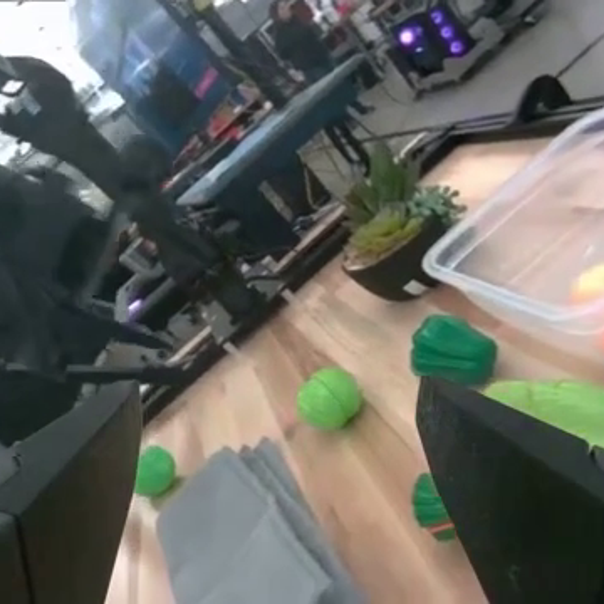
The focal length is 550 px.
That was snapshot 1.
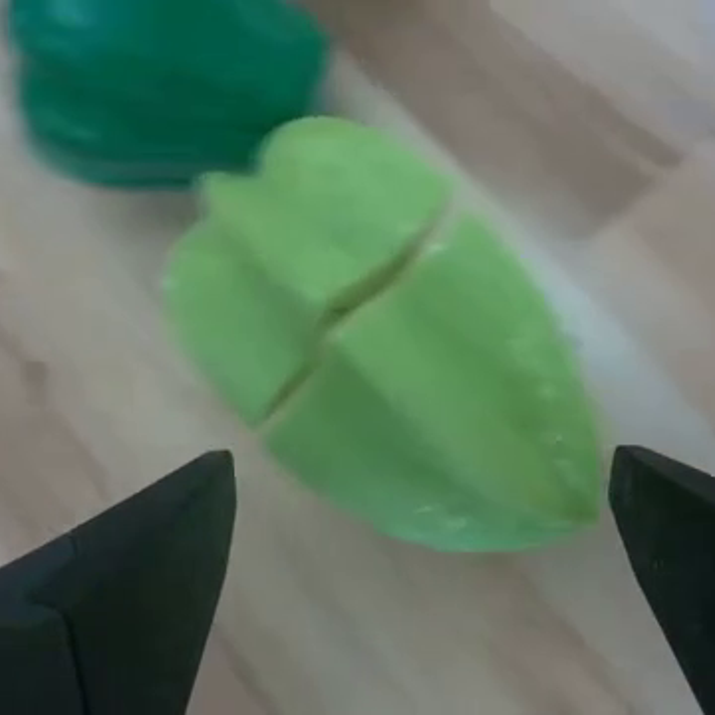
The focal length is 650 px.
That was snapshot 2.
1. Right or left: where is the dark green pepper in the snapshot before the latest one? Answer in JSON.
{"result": "right"}
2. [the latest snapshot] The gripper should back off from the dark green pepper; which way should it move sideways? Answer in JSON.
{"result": "right"}
